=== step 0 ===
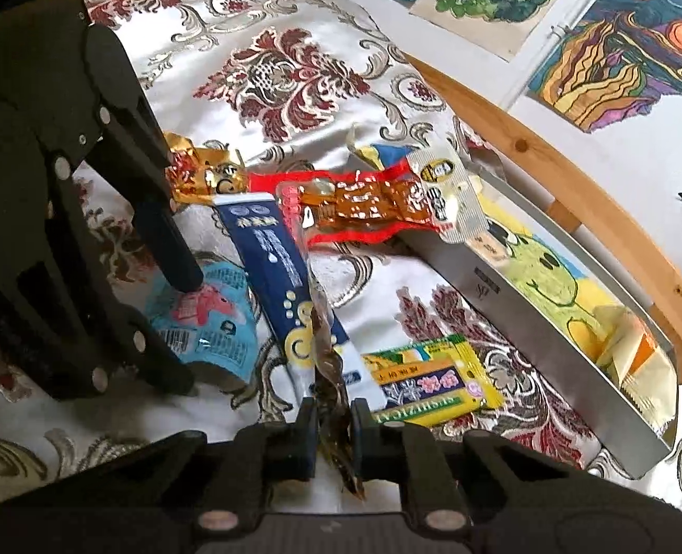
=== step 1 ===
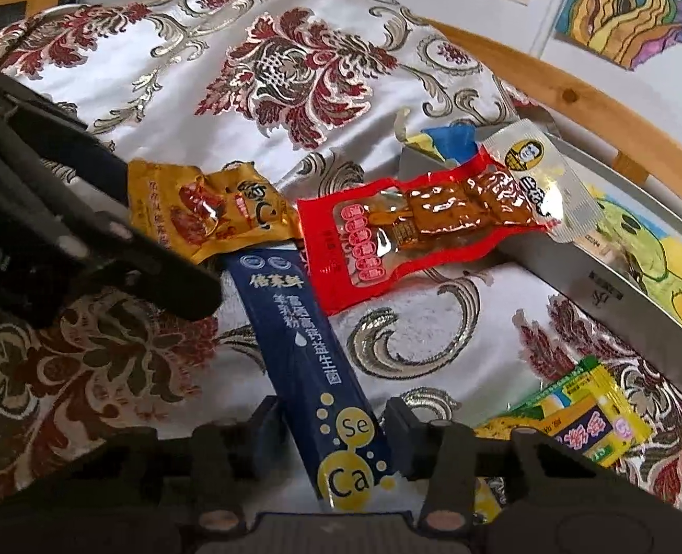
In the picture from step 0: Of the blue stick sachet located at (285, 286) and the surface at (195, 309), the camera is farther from the blue stick sachet located at (285, 286).
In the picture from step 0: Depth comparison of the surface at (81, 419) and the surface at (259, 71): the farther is the surface at (259, 71).
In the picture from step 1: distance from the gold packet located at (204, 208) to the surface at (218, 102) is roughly 12.4 cm
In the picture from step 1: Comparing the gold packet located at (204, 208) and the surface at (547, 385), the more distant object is the gold packet located at (204, 208).
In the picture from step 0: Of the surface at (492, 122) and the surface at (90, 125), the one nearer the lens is the surface at (90, 125).
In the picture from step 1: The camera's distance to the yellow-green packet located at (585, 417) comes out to 14.9 cm.
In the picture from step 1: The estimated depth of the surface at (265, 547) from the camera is 4.6 cm.
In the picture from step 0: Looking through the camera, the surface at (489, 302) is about 25.8 cm away.
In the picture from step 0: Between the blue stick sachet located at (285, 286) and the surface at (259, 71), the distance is 26.0 cm.
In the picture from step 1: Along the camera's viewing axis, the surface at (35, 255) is 6.3 cm out.
